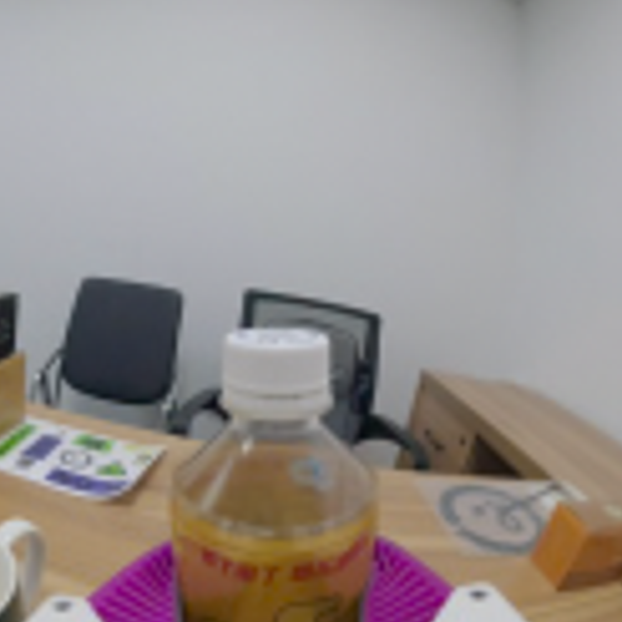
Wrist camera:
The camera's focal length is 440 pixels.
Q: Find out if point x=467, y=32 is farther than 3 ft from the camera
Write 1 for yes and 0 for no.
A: 1
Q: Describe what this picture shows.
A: A white-capped plastic bottle with a yellowish label stands in front of a magenta item on a wooden desk, with a printed sheet, an orange block, a white mug, two dark chairs and a wooden cabinet around it.
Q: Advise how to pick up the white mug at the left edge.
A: grip it by the handle, keeping it upright
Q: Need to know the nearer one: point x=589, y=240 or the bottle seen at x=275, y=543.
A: bottle seen at x=275, y=543
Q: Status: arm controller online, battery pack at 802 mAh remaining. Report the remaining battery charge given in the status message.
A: 802 mAh
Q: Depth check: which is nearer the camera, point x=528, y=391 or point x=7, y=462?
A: point x=7, y=462
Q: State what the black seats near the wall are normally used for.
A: sitting on
